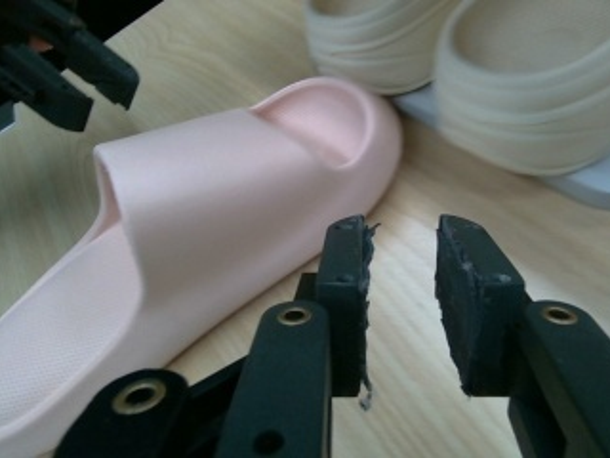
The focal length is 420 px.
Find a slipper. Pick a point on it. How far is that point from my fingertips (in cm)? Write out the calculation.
Where the fingertips would meet: pixel (401, 252), depth ~ 11.2 cm
Slipper: pixel (227, 186), depth ~ 17.2 cm
Forward = object depth - fingertip depth = 17.2 - 11.2 = 6.0 cm
Right of the fingertips ~ -6.7 cm
Down from the fingertips ~ -2.4 cm
Total distance = sqrt(forward**2 + right**2 + down**2) = sqrt(6.0**2 + (-6.7)**2 + (-2.4)**2) = 9.3 cm
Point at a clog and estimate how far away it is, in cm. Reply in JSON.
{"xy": [555, 69], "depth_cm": 14.9}
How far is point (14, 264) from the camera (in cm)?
28.5
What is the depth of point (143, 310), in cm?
17.3
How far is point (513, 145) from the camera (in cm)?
17.0
